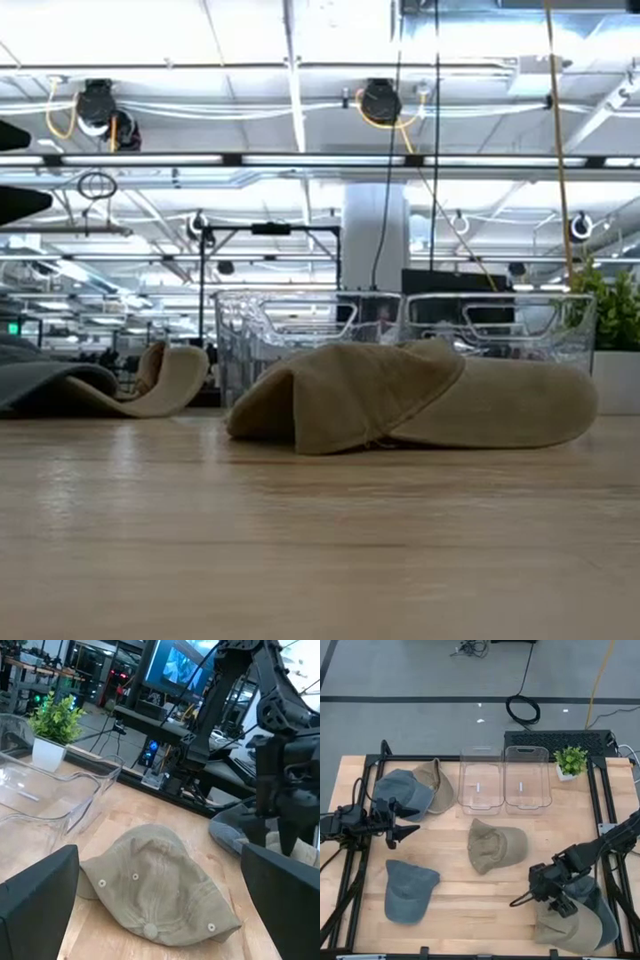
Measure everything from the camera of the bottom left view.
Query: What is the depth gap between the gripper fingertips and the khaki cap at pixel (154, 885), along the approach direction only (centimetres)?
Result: Approx. 17.3 cm.
